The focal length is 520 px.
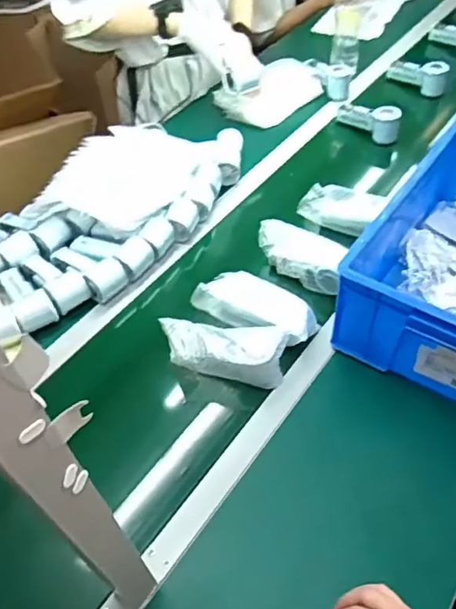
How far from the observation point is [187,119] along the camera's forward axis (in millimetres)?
1441

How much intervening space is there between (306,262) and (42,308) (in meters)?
0.443

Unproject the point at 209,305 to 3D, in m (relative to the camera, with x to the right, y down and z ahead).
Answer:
(-0.028, 0.007, 0.869)

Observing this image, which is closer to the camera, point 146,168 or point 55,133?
point 146,168

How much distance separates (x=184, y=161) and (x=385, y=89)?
25.25 inches

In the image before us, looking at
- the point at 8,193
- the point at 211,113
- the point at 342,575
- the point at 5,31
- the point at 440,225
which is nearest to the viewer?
the point at 342,575

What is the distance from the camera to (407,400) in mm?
763

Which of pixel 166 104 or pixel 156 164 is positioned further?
pixel 166 104

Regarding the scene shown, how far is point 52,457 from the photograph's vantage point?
331 millimetres

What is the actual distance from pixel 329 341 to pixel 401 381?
0.128 m

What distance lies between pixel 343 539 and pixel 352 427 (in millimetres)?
174

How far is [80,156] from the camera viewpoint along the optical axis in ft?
3.352

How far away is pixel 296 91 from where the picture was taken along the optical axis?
51.97 inches

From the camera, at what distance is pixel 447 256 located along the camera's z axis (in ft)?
2.957

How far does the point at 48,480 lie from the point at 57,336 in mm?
559

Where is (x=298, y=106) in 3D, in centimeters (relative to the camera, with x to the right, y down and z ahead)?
(17.2, -45.6, 130.8)

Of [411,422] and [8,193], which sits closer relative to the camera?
[411,422]

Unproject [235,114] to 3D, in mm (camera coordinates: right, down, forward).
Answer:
(23, -440, 1321)

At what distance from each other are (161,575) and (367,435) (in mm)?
375

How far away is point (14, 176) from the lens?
1254mm

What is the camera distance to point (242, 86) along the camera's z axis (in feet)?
3.719

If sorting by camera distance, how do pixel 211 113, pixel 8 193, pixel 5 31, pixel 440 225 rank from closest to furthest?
pixel 440 225 → pixel 8 193 → pixel 211 113 → pixel 5 31

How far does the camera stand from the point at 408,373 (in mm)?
744
